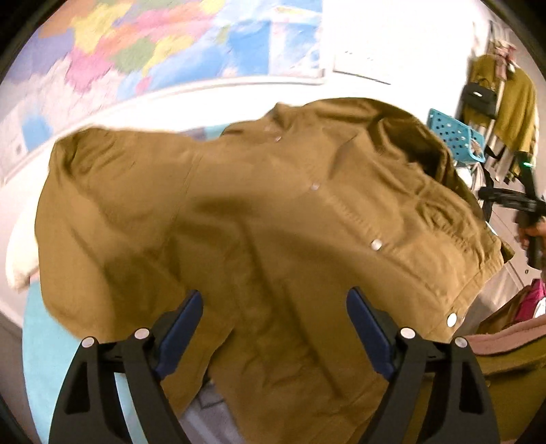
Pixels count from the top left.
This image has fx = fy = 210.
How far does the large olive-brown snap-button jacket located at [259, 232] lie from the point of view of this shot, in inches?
Relative to the camera, the large olive-brown snap-button jacket located at [259, 232] sits at a depth of 9.6 in.
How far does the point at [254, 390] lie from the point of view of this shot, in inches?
Relative to the camera, the point at [254, 390] sits at a depth of 6.0 in.
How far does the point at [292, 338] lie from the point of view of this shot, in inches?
Relative to the camera, the point at [292, 338] sits at a depth of 7.2 in.
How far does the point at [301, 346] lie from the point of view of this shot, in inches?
Relative to the camera, the point at [301, 346] sits at a depth of 7.0 in.
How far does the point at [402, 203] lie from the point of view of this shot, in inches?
Relative to the camera, the point at [402, 203] sits at a depth of 12.2 in.
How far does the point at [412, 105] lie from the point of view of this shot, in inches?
Relative to the camera, the point at [412, 105] sits at a depth of 22.1 in.
